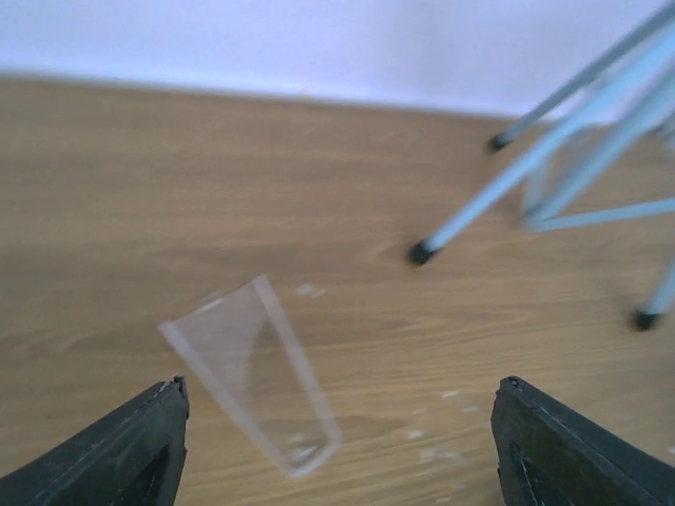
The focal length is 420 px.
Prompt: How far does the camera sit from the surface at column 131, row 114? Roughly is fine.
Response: about 16 inches

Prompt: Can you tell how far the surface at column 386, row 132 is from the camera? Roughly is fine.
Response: about 19 inches

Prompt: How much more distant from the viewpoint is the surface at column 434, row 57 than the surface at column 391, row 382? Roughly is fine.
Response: about 8 inches

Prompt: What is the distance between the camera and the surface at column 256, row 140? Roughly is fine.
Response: about 17 inches

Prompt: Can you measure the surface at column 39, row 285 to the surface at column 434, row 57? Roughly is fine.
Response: about 19 inches

